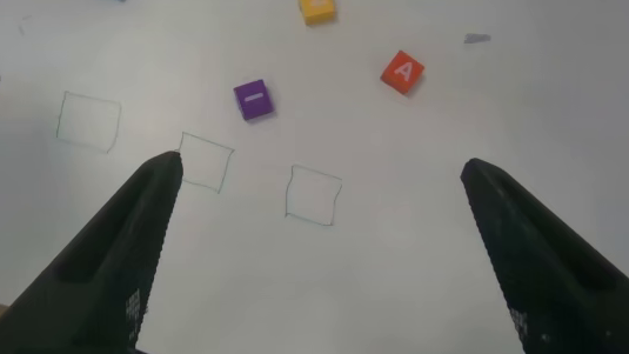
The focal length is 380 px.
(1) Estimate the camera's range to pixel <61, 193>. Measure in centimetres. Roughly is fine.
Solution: 35 cm or so.
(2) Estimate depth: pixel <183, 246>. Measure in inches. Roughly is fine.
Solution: Pixel <183, 246> sits about 14 in away.
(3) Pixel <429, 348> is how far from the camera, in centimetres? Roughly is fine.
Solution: 36 cm.
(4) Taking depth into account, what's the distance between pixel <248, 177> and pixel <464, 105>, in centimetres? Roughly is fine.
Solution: They're about 23 cm apart.
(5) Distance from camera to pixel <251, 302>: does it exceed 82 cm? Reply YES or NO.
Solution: NO
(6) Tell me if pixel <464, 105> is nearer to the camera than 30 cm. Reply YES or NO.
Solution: NO
